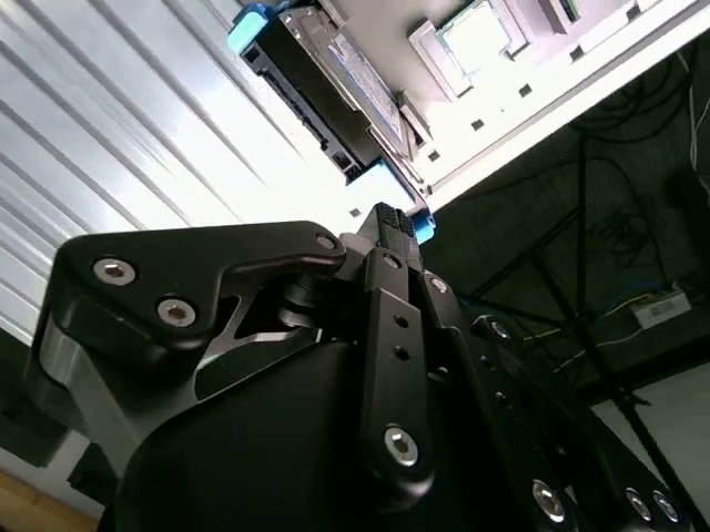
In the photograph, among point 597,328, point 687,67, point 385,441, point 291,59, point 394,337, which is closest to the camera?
point 385,441

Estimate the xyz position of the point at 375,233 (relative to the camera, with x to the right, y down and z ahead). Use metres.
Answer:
(0.007, -0.010, 0.149)

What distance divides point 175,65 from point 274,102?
0.076 meters

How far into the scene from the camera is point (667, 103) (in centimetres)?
111.4

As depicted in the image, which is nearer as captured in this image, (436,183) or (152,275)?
(152,275)

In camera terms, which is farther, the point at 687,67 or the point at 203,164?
the point at 687,67

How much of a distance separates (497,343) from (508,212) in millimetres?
1244

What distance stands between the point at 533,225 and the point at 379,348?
132.9 centimetres

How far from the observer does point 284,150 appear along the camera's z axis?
0.352m

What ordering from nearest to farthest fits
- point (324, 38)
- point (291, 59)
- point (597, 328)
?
point (291, 59), point (324, 38), point (597, 328)

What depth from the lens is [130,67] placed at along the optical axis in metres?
0.322

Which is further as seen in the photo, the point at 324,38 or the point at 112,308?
the point at 324,38

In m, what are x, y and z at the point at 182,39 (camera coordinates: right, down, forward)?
(-0.123, -0.161, 0.311)

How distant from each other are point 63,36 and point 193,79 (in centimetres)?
9.4

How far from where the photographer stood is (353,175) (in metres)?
0.197

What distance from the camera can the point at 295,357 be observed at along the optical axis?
0.083 metres

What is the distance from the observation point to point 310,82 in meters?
0.176

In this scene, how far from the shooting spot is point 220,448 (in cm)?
6.0

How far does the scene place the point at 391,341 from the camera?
86 mm

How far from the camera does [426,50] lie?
29.5 cm

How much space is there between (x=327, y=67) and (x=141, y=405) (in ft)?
0.505

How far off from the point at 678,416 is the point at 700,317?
338 millimetres

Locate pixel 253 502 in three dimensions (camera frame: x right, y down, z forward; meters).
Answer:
(-0.013, 0.031, 0.056)
